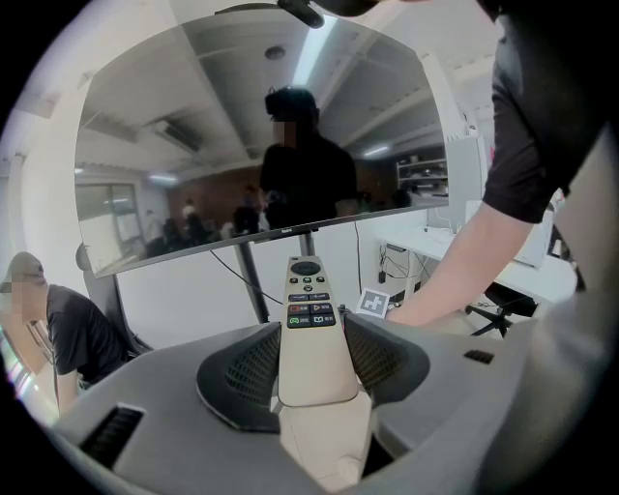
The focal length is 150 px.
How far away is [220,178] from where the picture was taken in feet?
0.762

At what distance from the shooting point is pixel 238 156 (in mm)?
231

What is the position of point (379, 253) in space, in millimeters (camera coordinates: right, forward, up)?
(549, 1096, -70)

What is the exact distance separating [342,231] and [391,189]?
61.2 cm

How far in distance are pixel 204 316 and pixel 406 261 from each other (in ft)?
5.336

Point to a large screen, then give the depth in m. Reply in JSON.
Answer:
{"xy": [262, 145], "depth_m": 0.237}

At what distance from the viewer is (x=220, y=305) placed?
83.0 centimetres

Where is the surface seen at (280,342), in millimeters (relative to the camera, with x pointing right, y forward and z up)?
(-24, 100, -77)

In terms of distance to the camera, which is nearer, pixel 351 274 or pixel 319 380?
pixel 319 380

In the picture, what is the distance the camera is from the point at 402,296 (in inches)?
52.94

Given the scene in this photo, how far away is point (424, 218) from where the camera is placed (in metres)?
1.177

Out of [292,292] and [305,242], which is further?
[305,242]

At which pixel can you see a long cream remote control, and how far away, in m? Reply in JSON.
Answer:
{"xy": [311, 330], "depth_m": 0.106}

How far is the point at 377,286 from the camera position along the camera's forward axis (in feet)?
3.883

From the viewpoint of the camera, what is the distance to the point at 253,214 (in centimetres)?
26.8

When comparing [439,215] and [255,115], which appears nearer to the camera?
[255,115]

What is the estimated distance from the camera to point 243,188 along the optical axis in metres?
0.250

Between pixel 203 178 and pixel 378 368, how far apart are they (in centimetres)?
34.9

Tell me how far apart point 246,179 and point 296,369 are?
0.288 meters
